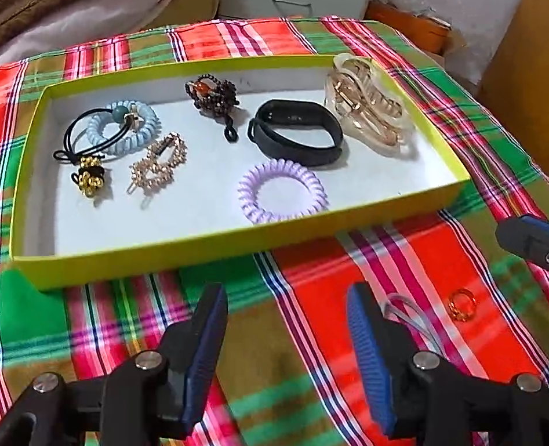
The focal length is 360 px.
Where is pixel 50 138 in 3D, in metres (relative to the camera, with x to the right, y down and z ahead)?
(-0.161, -0.057, 0.215)

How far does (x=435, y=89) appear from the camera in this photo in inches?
13.16

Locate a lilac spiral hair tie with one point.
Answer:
(280, 189)

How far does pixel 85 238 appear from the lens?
0.609ft

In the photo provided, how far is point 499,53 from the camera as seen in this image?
3.578 ft

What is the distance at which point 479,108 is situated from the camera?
0.334 metres

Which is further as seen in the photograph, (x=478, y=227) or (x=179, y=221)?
(x=478, y=227)

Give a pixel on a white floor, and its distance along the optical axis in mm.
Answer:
(199, 212), 207 mm

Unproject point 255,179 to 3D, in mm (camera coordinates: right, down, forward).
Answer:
(-12, -27, 222)

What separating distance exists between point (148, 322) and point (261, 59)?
0.211 metres

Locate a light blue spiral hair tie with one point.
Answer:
(149, 128)

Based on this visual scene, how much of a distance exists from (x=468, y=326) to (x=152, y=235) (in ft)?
0.645

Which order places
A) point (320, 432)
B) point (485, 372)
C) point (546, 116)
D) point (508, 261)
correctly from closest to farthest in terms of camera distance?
point (320, 432)
point (485, 372)
point (508, 261)
point (546, 116)

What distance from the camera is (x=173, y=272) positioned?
0.610 ft

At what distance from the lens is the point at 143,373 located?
0.074 m

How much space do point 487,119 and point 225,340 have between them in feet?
1.129

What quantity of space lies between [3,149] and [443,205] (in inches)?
13.17

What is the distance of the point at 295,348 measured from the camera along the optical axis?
0.563 feet

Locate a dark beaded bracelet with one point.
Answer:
(211,93)

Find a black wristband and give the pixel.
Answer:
(297, 131)

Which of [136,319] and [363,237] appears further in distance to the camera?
[363,237]

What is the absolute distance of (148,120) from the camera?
0.233m

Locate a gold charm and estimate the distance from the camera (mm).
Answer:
[87,172], 195 mm
